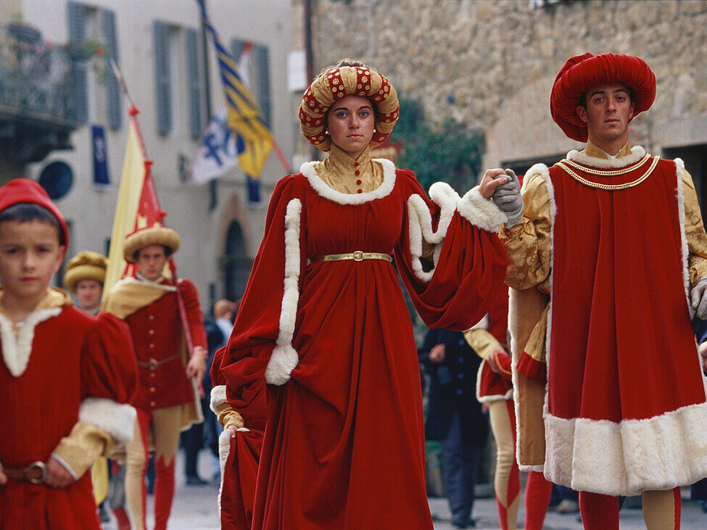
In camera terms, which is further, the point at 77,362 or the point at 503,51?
the point at 503,51

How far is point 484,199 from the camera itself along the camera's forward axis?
27.5 ft

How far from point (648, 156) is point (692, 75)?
858 cm

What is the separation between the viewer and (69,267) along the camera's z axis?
1737cm

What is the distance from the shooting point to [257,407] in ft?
27.6

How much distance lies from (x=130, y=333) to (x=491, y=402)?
2.58 metres

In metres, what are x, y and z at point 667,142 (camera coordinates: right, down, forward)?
(2.51, -0.98, 17.58)

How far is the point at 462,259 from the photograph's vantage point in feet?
27.7

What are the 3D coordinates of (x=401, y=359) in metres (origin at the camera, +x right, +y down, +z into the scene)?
(0.18, 0.36, 8.30)

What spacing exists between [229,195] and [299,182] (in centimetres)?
4133

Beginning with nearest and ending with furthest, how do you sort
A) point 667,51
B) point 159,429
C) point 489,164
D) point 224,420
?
point 224,420 → point 159,429 → point 667,51 → point 489,164

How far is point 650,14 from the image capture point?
17861mm

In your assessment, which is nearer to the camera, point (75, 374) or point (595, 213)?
point (75, 374)

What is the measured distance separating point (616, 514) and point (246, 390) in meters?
1.58

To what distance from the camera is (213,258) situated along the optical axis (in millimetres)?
49123

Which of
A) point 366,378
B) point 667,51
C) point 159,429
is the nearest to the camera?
point 366,378

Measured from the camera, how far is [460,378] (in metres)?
16.4

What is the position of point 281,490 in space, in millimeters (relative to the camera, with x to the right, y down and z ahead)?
(-269, 845, 8226)

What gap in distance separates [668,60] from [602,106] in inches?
354

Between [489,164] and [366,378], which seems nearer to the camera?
[366,378]

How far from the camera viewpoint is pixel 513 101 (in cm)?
2033

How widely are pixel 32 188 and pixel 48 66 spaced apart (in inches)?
1233

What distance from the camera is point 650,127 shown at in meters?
17.9
